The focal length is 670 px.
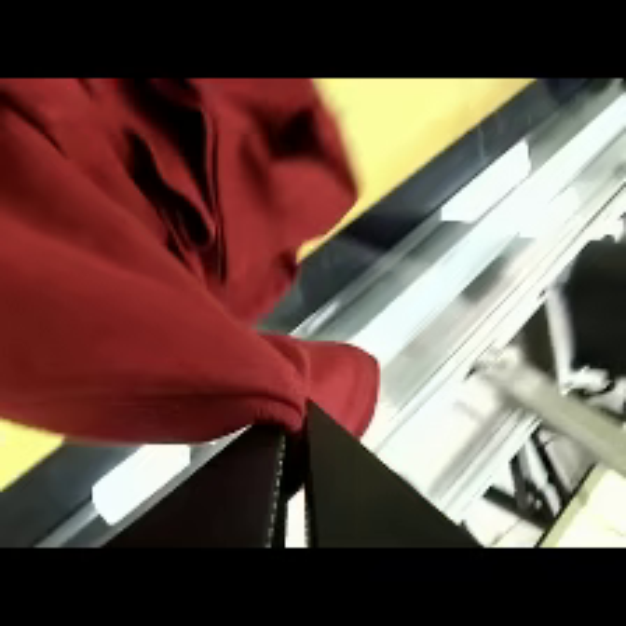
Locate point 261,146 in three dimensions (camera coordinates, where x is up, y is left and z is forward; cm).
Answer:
(10.4, 1.8, 39.2)

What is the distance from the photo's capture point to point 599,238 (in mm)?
672

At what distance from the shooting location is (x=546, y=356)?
659 millimetres

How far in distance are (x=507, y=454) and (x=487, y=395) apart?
0.237 feet

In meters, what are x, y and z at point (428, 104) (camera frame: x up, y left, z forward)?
(0.164, -0.103, 0.502)

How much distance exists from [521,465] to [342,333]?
0.313 m

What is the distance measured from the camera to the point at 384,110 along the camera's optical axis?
1.536 ft

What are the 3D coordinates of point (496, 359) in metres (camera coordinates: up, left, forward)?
(-0.030, -0.175, 0.575)

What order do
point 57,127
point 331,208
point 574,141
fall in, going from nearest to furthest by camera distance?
point 57,127 < point 331,208 < point 574,141

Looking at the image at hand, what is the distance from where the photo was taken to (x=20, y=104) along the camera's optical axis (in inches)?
11.71

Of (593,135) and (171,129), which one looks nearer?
(171,129)

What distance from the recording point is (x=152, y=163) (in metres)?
0.345

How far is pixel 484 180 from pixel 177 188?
12.58 inches

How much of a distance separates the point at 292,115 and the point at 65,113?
0.140 m

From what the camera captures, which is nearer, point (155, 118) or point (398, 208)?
point (155, 118)

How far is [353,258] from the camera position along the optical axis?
487 mm

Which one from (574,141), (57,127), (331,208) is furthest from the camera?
(574,141)

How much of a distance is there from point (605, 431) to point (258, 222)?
0.305 meters

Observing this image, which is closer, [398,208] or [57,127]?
[57,127]

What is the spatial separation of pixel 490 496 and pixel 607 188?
34.3 centimetres

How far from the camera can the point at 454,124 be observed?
1.739ft

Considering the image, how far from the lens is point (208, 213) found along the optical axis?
0.371m

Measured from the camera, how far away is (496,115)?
0.567 metres
